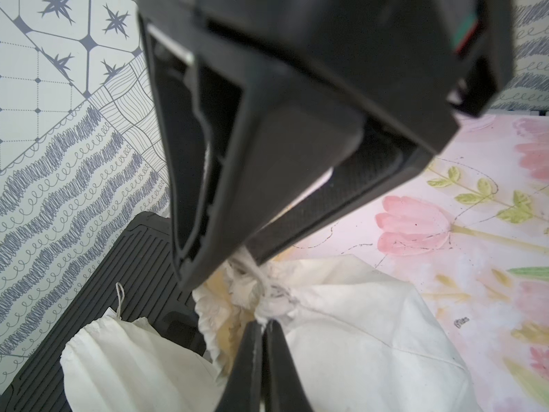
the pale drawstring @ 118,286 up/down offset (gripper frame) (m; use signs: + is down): 0.21
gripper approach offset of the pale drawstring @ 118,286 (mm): 230
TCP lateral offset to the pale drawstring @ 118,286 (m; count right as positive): -0.24
